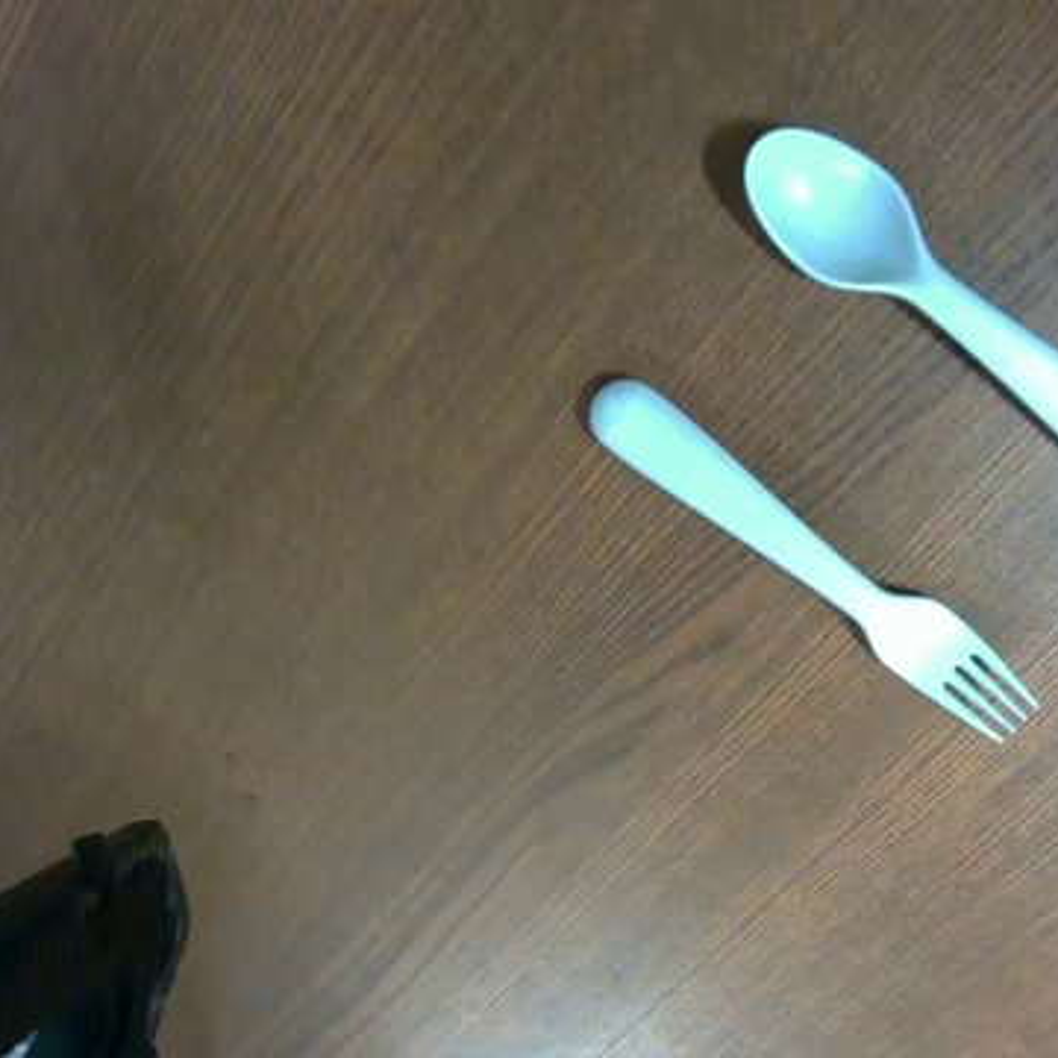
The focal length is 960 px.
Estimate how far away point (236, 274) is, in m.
0.290
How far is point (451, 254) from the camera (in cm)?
28.2
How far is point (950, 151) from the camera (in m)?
0.261
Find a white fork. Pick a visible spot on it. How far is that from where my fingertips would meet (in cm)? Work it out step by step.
Where the fingertips would meet: pixel (639, 875), depth ≈ 9.5 cm
White fork: pixel (921, 636), depth ≈ 29.2 cm
Ahead = object depth − fingertip depth = 29.2 − 9.5 = 19.7 cm
Right of the fingertips ≈ 8.6 cm
Down from the fingertips ≈ -0.1 cm
Straight-line distance = √(ahead² + right² + down²) = √(19.7² + 8.6² + (-0.1)²) = 21.5 cm
